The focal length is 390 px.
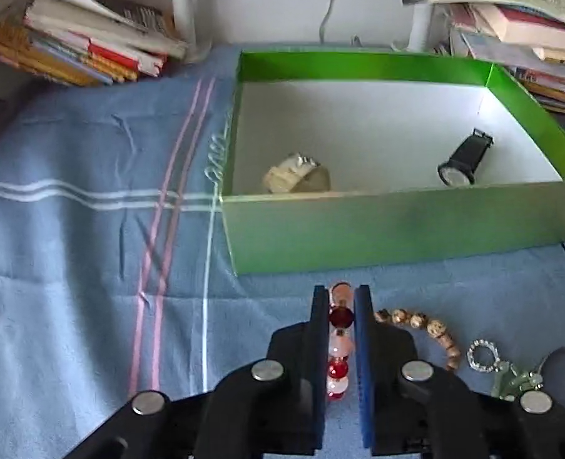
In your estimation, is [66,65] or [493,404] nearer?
[493,404]

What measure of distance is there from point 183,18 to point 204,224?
0.343 metres

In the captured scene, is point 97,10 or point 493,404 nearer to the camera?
point 493,404

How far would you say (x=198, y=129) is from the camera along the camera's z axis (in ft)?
1.236

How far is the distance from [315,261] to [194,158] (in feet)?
0.540

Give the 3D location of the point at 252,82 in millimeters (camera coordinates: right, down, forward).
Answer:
(-32, -143, 359)

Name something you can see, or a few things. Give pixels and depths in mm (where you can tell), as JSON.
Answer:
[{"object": "black watch", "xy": [464, 162], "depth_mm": 282}, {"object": "pale watch", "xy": [296, 176], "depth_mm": 236}, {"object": "green box", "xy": [402, 234], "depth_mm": 234}, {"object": "red bead bracelet", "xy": [339, 346]}]

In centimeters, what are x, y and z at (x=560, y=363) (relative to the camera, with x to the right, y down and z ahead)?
(18.1, 9.5, 19.7)

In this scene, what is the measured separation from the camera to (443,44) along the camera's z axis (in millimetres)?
510

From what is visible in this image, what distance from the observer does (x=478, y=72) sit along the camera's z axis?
1.152 feet

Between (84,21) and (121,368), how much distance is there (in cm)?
38.3

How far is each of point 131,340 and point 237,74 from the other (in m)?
0.221

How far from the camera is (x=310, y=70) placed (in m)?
0.351

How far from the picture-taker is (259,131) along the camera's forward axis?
13.78 inches

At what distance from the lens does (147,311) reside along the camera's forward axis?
24.2 cm

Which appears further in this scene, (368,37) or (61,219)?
(368,37)

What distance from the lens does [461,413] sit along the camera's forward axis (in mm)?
59

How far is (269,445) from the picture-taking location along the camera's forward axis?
0.222 feet
